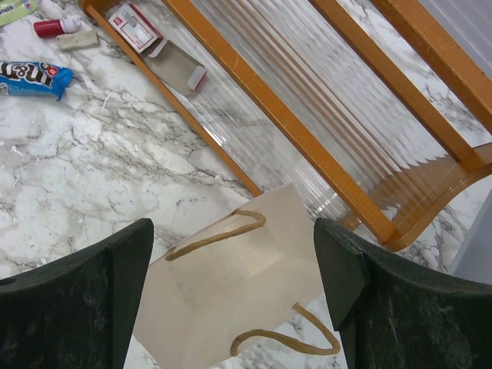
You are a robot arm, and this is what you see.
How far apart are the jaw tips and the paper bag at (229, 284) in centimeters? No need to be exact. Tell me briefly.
I estimate 29 cm.
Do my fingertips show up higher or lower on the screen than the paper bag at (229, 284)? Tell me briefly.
The fingertips are higher in the shot.
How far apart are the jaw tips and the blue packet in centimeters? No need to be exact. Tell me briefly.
I estimate 40 cm.
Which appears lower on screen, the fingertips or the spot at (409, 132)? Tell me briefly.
The fingertips are lower in the image.
